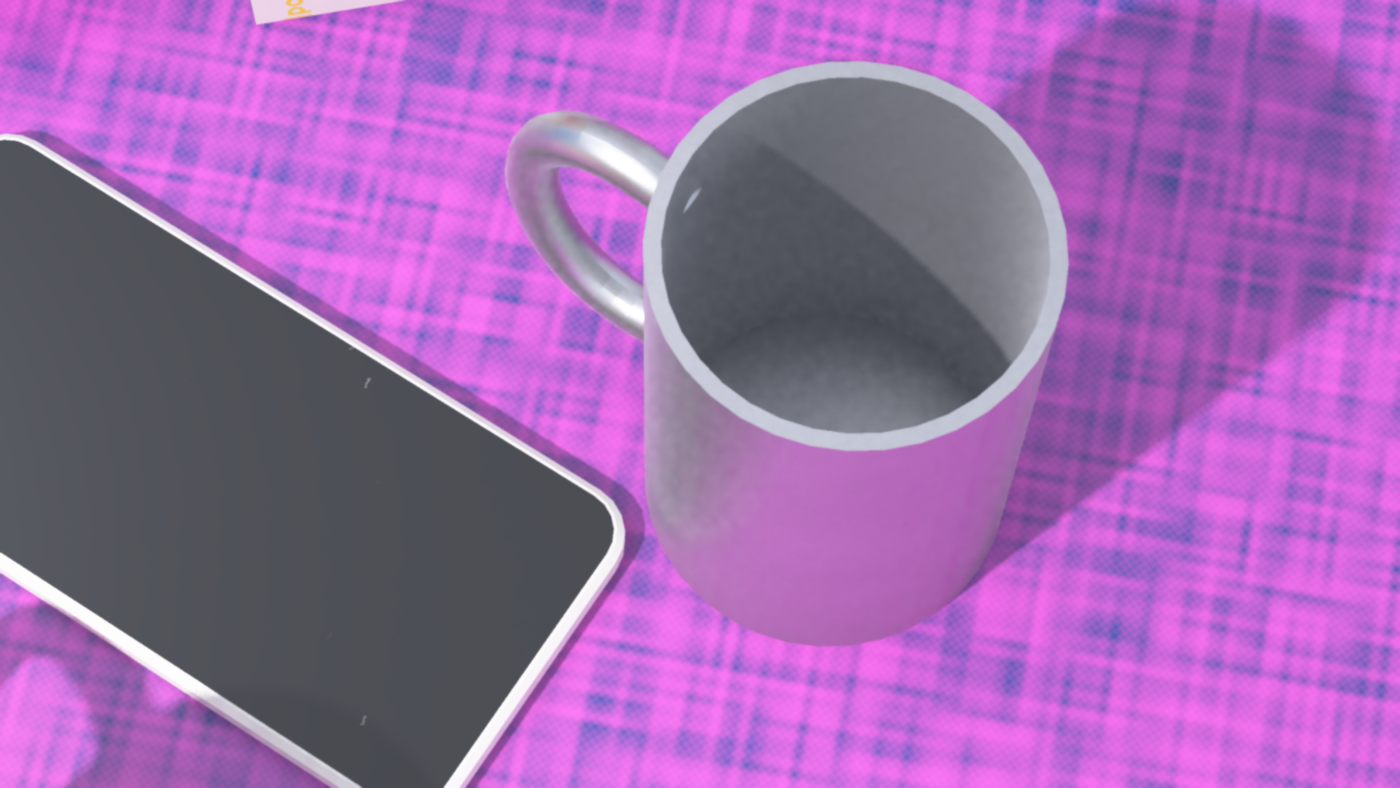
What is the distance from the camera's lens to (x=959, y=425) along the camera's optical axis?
55.7 cm

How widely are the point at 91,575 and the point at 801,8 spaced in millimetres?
188

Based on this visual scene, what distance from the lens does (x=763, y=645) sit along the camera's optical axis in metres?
0.656

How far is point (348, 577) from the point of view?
0.651 metres

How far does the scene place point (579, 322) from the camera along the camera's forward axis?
0.680m

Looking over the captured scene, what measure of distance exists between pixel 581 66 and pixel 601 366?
6.7 centimetres

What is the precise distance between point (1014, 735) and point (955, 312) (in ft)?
0.268

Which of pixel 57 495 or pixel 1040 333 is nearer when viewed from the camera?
pixel 1040 333

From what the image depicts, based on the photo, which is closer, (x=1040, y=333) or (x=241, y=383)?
(x=1040, y=333)

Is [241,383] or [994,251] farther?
[241,383]

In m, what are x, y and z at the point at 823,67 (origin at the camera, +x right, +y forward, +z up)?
(0.021, 0.581, 0.056)

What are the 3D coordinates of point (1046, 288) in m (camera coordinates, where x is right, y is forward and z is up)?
(0.058, 0.569, 0.018)

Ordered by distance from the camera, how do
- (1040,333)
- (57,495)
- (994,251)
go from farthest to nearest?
(57,495) → (994,251) → (1040,333)

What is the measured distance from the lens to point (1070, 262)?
68.6cm

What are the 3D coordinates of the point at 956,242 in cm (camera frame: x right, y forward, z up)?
(4.7, 62.4, 2.8)

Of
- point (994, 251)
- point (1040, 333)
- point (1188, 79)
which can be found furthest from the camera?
point (1188, 79)

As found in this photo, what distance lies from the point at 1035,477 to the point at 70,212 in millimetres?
199

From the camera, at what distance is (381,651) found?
0.646 metres

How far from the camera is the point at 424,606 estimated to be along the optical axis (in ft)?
2.129

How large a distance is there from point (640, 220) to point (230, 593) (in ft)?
0.372

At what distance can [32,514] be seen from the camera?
655 millimetres

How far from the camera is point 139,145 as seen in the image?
0.693 m

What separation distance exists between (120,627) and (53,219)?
0.087 metres
